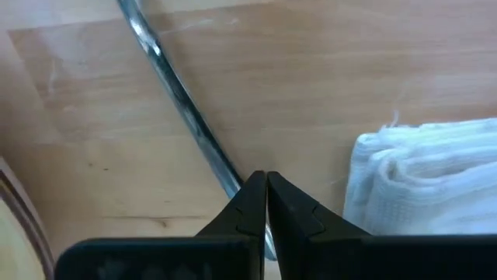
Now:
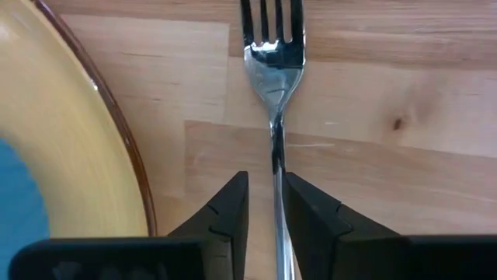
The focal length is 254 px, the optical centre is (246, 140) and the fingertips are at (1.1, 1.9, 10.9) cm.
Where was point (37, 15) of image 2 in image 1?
out of view
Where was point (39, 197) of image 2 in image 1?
out of view
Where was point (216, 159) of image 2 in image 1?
[76, 80]
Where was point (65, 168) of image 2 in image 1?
out of view
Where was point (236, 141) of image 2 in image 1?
[88, 45]
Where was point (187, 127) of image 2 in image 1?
[16, 42]
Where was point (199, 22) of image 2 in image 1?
out of view
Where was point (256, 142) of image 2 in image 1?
[116, 41]
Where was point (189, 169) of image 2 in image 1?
[49, 103]
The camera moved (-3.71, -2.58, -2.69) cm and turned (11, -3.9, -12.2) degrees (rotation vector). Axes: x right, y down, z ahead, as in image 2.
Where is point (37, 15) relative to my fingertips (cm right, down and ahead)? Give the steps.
In image 1: out of view, so can't triangulate
Depth by eye ≈ 11.3 cm
Right of the camera = (x - centre x) × depth / focal length = (37 - 246) × 11.3 / 254 = -9.3 cm
Down from the camera = (y - centre y) × depth / focal length = (15 - 140) × 11.3 / 254 = -5.6 cm
Offset = (right, down, depth) - fingertips = (-9.3, -5.6, 11.3) - (1.1, 1.9, 10.9) = (-10.4, -7.5, 0.4) cm
Is that point where the fingertips would close? no
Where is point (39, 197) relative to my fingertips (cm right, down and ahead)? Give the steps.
In image 1: out of view, so can't triangulate
Depth by eye ≈ 14.7 cm
Right of the camera ≈ -12.2 cm
Down from the camera ≈ 3.3 cm
Offset = (right, down, depth) - fingertips = (-12.2, 3.3, 14.7) - (1.1, 1.9, 10.9) = (-13.3, 1.4, 3.8) cm
Is that point where the fingertips would close? no
